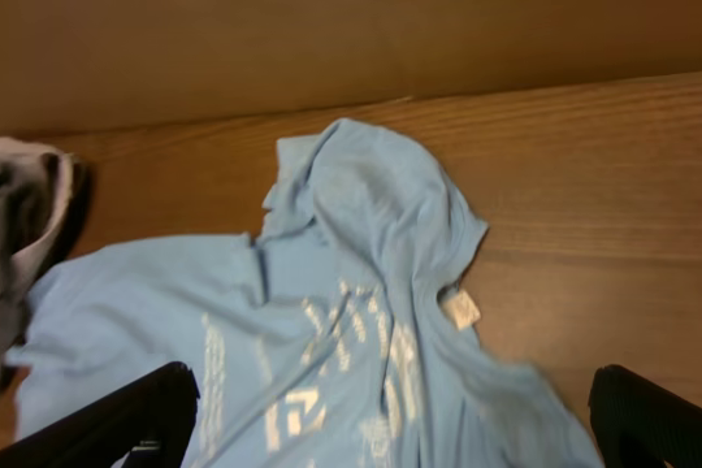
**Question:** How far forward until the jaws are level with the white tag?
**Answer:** 23.3 centimeters

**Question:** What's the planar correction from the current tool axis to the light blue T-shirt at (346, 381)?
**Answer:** 4.3 centimeters to the left and 20.8 centimeters down

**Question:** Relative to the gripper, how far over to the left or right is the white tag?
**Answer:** 5.9 centimeters to the right

